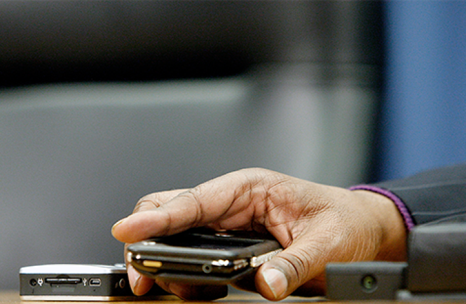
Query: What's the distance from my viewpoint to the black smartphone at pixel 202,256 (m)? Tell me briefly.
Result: The black smartphone at pixel 202,256 lies at roughly 0.366m from the camera.
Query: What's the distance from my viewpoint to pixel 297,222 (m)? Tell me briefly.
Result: Pixel 297,222 lies at roughly 0.491m from the camera.
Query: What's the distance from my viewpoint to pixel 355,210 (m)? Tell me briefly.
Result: Pixel 355,210 lies at roughly 0.513m from the camera.
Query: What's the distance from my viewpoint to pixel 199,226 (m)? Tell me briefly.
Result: Pixel 199,226 lies at roughly 0.465m from the camera.
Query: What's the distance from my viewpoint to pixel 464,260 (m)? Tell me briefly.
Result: Pixel 464,260 lies at roughly 0.296m from the camera.
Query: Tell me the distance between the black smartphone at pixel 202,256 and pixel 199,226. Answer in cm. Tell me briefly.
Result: The segment joining the black smartphone at pixel 202,256 and pixel 199,226 has a length of 10.0cm.
